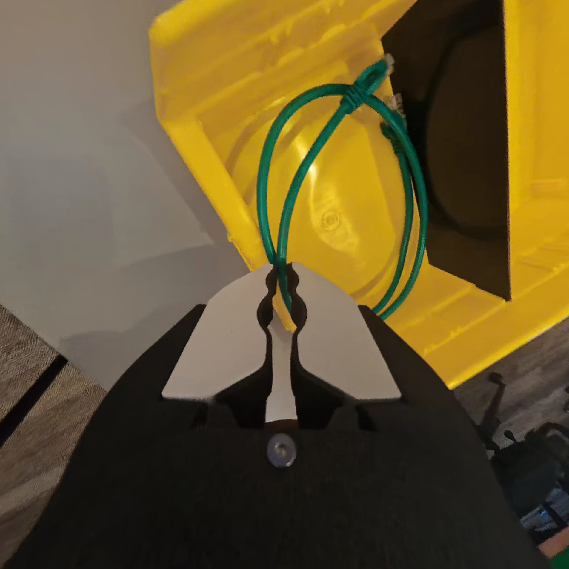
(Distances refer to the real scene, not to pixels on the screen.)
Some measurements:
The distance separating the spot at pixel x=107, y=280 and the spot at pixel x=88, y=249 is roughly 0.024 metres.
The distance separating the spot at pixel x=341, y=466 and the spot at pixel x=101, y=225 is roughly 0.192 metres.
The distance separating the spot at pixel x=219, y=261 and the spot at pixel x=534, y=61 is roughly 0.289 metres.
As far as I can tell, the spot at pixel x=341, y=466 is 0.047 metres from the camera.
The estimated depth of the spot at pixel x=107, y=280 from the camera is 0.175 metres.
